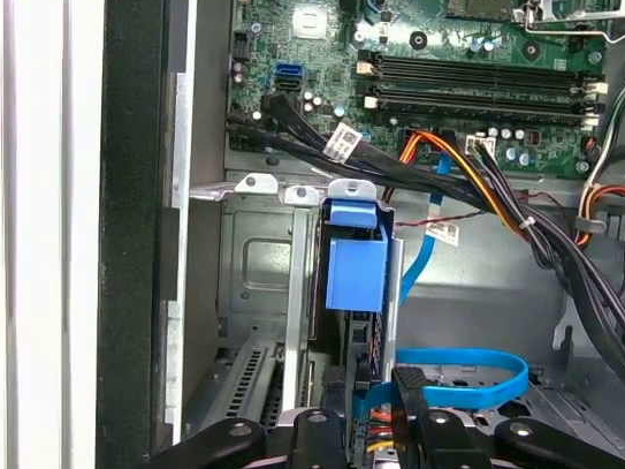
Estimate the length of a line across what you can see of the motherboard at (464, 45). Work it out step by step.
True span ≈ 24.3 cm
Edges: (234, 31), (604, 54)
Span in pixels = √((604 − 234)² + (54 − 31)²) = 371 px
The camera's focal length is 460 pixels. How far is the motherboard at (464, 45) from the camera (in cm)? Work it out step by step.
Distance = focal length × true span ÷ span in pixels = 460 × 24.3 ÷ 371 = 30.1 cm
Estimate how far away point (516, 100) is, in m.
0.29
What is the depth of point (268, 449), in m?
0.11
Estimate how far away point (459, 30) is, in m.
0.30
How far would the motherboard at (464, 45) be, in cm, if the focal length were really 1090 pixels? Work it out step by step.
Distance = focal length × true span ÷ span in pixels = 1090 × 24.3 ÷ 371 = 71.4 cm
